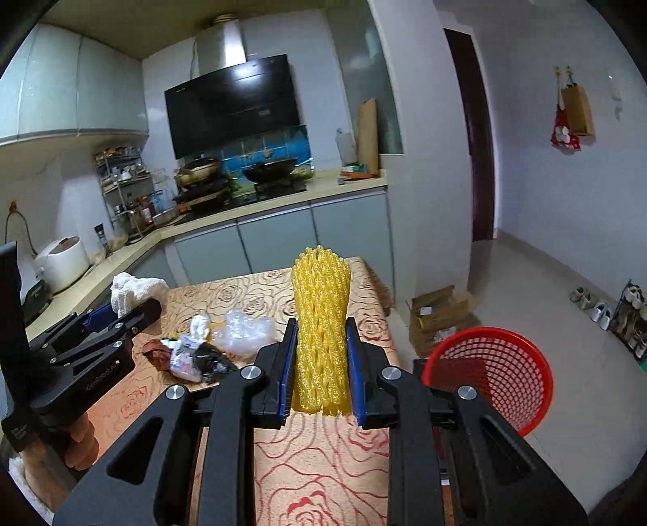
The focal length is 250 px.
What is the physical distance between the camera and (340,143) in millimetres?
1491

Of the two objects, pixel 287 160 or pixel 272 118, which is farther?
pixel 272 118

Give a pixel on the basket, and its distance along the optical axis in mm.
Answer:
[491,374], 340 mm

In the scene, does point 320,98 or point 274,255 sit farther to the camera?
point 320,98

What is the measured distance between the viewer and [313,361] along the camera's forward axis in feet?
0.289

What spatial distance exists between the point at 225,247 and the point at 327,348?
117.9 cm

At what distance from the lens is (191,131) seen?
1.254 meters

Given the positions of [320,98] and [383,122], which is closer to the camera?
[383,122]

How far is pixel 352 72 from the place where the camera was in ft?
3.635

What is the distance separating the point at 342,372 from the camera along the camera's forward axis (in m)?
0.085

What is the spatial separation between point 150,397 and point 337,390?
0.416 m

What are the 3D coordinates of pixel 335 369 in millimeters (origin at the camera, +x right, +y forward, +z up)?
(5, 86, -38)

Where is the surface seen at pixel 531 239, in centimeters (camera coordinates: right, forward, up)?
(180.5, 156.4, 22.4)

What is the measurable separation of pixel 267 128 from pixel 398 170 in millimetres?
881

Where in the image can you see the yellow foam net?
(321,324)

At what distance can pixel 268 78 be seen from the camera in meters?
1.191

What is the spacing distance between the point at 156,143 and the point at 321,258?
6.122ft

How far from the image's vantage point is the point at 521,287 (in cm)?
130.1

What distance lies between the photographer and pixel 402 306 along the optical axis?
4.343 feet
